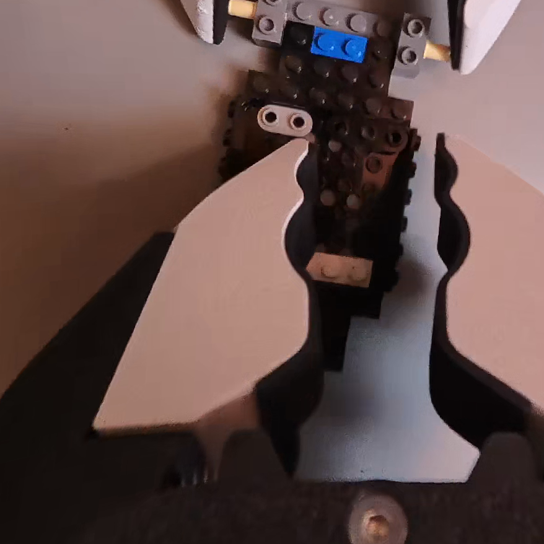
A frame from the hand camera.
the surface at (139,202) distance from viewpoint (centimeters) = 15
distance between the surface at (332,163) and the surface at (139,202) (centimeters) = 6
the surface at (206,288) z-depth (centimeters) = 9
farther target (the surface at (332,163), the surface at (222,267)) = surface at (332,163)
